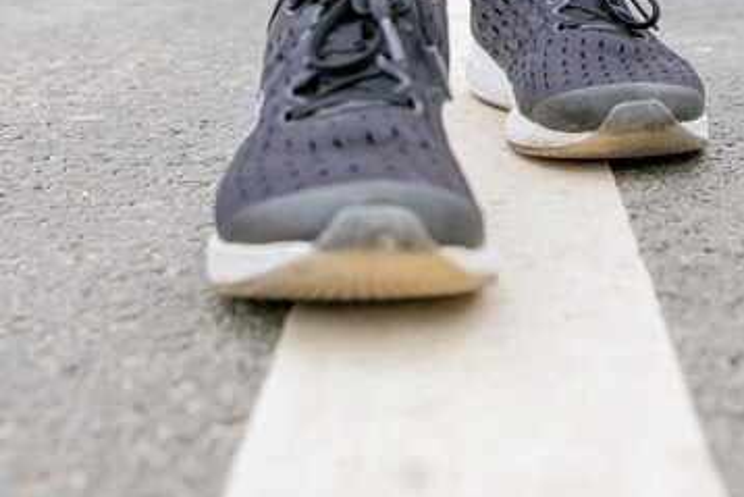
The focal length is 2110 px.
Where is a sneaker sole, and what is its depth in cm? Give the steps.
Location: (352, 263)
Endpoints: (208, 267), (495, 258)
Apparent size = √((495 - 208)² + (267 - 258)²) = 287 px
Physical size ≈ 10.7 cm
Distance = focal length · physical size / apparent size = 2110 · 10.7 / 287 = 78.7 cm
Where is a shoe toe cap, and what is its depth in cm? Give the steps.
Location: (356, 194)
Endpoints: (219, 223), (479, 211)
Apparent size = √((479 - 219)² + (223 - 211)²) = 260 px
Physical size ≈ 9.8 cm
Distance = focal length · physical size / apparent size = 2110 · 9.8 / 260 = 79.5 cm
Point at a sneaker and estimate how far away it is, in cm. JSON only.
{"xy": [350, 138], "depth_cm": 83.5}
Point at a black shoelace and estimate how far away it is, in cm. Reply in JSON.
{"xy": [362, 36], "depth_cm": 89.7}
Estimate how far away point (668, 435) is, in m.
0.715
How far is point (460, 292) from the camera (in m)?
0.805
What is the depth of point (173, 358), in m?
0.767
